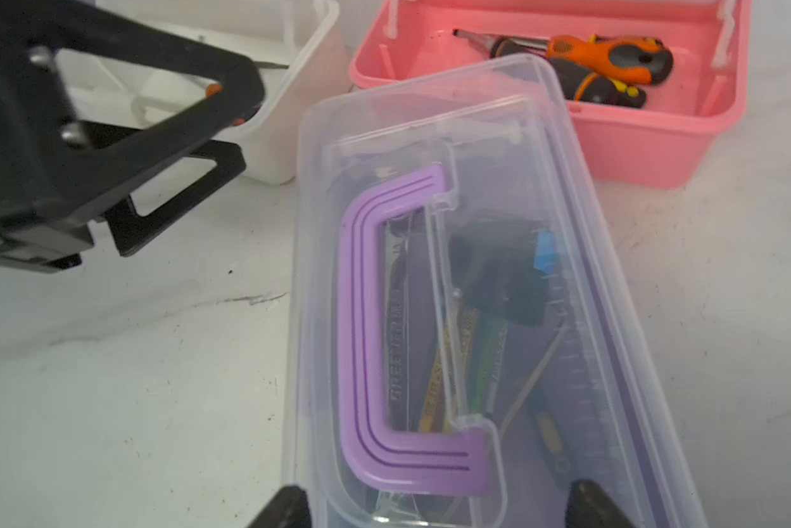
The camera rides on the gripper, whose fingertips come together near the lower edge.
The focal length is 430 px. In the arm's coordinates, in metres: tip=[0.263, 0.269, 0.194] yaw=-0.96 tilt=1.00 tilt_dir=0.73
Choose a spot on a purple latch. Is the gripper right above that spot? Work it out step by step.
Purple latch: at (401, 461)
Where the gripper would land: (493, 525)
Error right in the picture ≈ -0.024 m
Error up in the picture ≈ 0.017 m
Picture right, in the arm's axes = (cos(yaw), sin(yaw)) = (cos(-0.96), sin(-0.96)) = (0.574, -0.819)
Picture up, in the arm's axes = (-sin(yaw), cos(yaw)) = (0.819, 0.574)
Move = error right * picture right + error up * picture up = -0.024 * (0.574, -0.819) + 0.017 * (0.819, 0.574) = (0.000, 0.029) m
New position = tip + move = (0.263, 0.269) + (0.000, 0.029) = (0.263, 0.298) m
Distance to move = sqrt(0.000^2 + 0.029^2) = 0.029 m
Lined up (within 0.02 m)? 0.029 >= 0.02, so no
